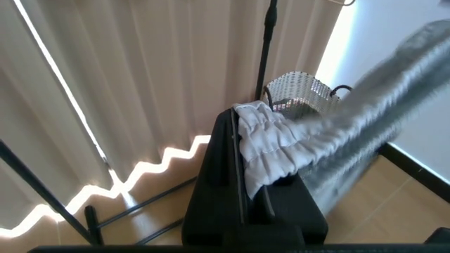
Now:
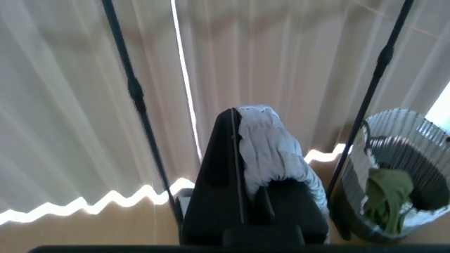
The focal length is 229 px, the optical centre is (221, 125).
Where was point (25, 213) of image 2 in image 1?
out of view
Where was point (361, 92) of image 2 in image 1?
[260, 60]
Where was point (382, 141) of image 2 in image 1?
[284, 104]
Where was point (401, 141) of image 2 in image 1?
[299, 102]
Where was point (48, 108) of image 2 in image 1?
out of view
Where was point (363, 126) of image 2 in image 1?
[266, 92]
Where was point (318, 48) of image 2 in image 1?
[210, 15]
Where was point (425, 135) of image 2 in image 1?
[315, 92]
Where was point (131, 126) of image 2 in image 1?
out of view
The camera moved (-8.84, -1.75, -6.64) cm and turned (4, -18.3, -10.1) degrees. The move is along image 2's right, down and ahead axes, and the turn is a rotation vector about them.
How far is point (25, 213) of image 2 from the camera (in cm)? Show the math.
In image 1: out of view, so can't triangulate
Depth by eye ≈ 115.3 cm
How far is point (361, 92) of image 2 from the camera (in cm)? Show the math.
In image 1: (260, 60)
Lens distortion: small
Corrected for the turn = (260, 60) rotated by (-4, 18.3, 10.1) degrees = (352, 86)
Shift in x = 352 - 361 = -9 px, too small to triangulate
Depth by eye ≈ 108.2 cm
